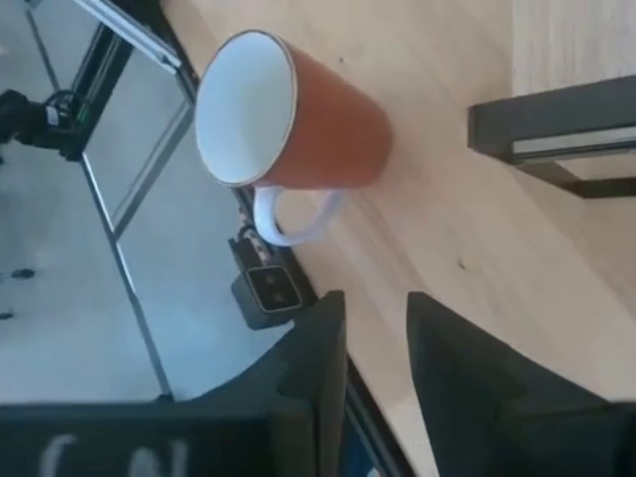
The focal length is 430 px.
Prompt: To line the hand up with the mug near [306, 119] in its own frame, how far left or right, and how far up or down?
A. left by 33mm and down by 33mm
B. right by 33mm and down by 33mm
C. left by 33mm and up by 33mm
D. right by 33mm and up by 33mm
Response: C

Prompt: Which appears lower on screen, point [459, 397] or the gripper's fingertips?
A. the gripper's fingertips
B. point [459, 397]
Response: B

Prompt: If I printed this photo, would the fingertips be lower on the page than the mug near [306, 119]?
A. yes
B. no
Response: A

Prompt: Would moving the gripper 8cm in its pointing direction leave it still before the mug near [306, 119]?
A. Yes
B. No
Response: A

